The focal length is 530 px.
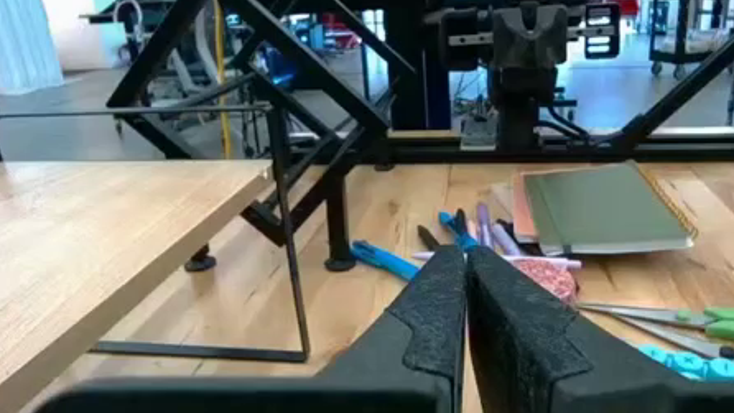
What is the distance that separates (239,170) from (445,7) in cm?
35.8

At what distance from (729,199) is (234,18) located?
0.534 meters

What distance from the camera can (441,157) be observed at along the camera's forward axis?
73.6cm

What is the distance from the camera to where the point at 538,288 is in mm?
82

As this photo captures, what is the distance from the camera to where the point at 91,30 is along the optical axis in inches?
183.32

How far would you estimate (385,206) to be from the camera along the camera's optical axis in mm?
600

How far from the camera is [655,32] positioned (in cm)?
339.5

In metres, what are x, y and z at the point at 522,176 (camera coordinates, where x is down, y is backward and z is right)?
(-0.033, -0.581, 0.174)

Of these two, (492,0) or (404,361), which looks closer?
(404,361)

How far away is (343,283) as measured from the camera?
45.9 centimetres

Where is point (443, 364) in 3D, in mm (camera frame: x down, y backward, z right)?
(18, -61, 9)

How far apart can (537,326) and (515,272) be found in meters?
0.021

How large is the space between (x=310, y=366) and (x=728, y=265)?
13.81 inches

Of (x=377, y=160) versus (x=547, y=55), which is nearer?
(x=547, y=55)

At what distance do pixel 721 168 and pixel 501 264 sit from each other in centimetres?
67.1

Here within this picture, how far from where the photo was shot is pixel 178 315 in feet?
1.445

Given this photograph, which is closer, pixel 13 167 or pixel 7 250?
pixel 7 250

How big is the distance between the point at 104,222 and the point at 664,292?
0.385 metres

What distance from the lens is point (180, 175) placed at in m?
0.321

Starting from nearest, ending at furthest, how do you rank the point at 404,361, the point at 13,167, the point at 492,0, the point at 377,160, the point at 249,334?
the point at 404,361
the point at 13,167
the point at 249,334
the point at 492,0
the point at 377,160

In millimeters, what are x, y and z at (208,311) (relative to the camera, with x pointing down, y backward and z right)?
(83, -441, -124)

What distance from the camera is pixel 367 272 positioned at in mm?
473

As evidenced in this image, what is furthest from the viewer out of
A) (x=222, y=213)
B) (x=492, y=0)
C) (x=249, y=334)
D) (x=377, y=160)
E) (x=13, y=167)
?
(x=377, y=160)
